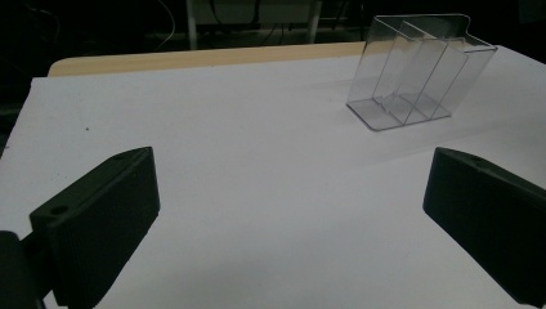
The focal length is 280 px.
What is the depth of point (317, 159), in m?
0.266
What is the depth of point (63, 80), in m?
0.314
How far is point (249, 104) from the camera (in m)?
0.320
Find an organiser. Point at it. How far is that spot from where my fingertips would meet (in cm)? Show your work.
Where the fingertips would meet: at (297, 172), depth ≈ 11.4 cm
Organiser: at (419, 71), depth ≈ 26.6 cm
Forward = object depth - fingertip depth = 26.6 - 11.4 = 15.2 cm
Right of the fingertips ≈ 13.0 cm
Down from the fingertips ≈ -8.7 cm
Straight-line distance = √(forward² + right² + down²) = √(15.2² + 13.0² + (-8.7)²) = 21.8 cm
